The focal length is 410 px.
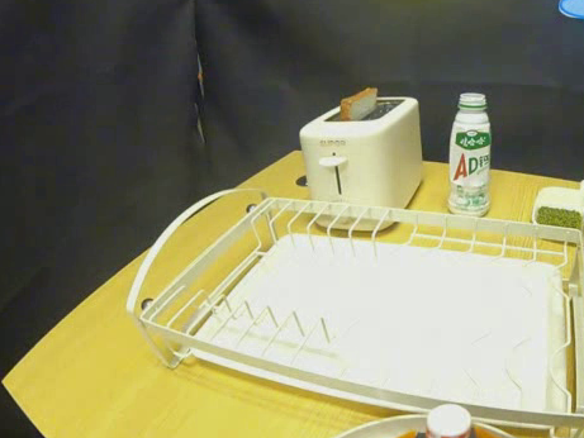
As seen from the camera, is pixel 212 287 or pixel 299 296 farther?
pixel 212 287

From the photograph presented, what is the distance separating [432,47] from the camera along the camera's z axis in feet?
2.342

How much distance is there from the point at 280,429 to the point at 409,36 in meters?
0.771

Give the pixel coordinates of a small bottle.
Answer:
(469, 155)

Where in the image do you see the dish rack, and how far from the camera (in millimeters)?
[390, 314], 377 millimeters

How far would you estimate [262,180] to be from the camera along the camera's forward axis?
0.782 metres

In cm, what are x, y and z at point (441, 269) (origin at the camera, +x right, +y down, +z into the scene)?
(15.8, 6.1, 41.8)

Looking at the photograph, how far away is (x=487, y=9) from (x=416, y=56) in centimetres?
17.6

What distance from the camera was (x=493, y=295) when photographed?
0.362m

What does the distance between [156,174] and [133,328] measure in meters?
0.582

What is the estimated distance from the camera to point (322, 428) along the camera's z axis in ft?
0.923

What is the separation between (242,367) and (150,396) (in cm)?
11.2

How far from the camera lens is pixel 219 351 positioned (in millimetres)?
319

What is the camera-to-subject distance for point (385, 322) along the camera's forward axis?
36.8 centimetres

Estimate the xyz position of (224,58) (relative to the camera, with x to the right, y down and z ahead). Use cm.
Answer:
(-19.1, -42.6, 91.4)

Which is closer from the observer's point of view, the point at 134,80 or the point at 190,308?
the point at 190,308

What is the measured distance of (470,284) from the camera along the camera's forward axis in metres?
0.386

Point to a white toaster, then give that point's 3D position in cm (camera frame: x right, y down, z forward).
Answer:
[361, 156], at (7.8, -8.4, 47.8)

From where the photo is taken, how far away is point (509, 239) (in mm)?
444

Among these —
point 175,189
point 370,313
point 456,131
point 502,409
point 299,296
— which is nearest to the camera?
point 502,409
